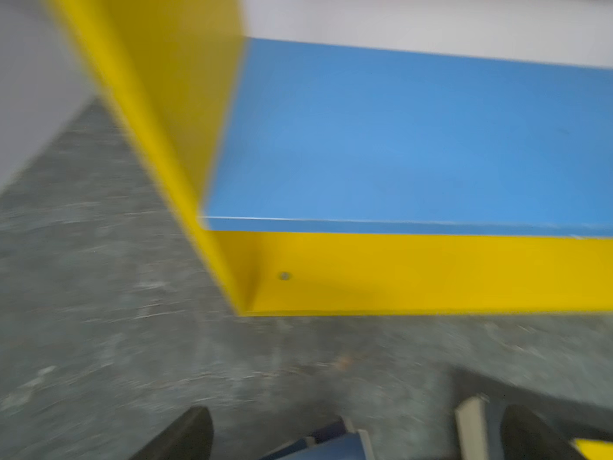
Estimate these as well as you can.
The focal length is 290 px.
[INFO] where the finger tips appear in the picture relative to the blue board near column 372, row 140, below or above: below
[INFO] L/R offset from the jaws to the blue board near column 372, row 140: 19 mm right
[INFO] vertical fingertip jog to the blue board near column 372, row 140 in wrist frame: 63 mm up
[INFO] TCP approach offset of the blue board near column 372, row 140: 170 mm
